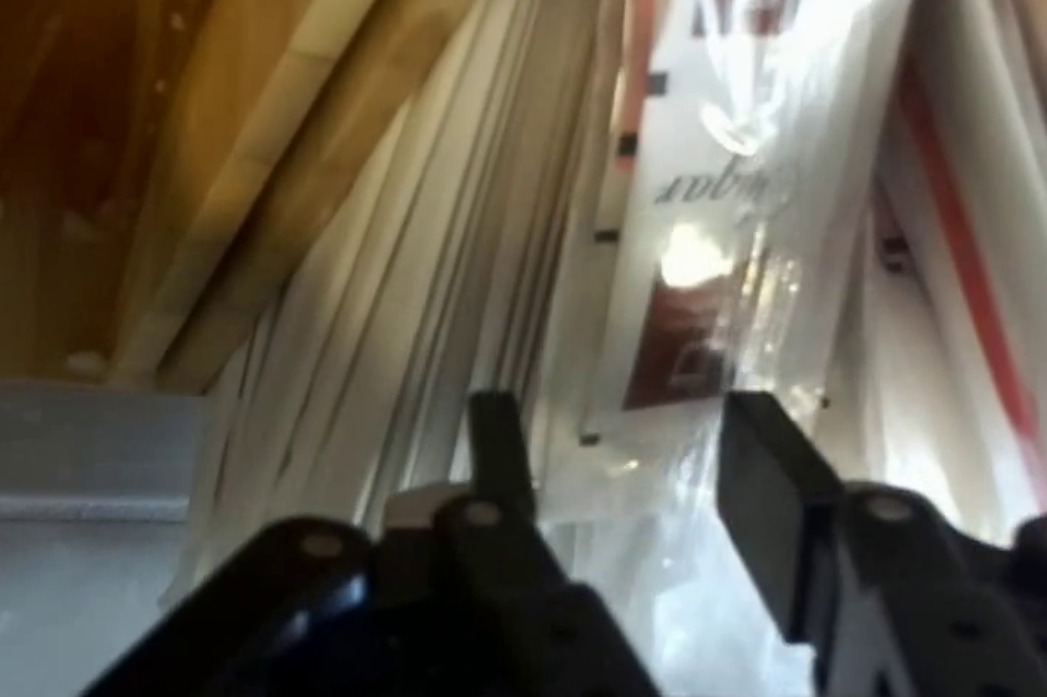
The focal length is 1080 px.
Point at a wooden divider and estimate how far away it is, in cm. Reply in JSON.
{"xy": [353, 77], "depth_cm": 16.0}
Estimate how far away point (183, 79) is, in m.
0.20
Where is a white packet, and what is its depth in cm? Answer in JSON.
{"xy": [734, 136], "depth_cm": 15.0}
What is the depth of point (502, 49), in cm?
15.2
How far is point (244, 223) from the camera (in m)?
0.19
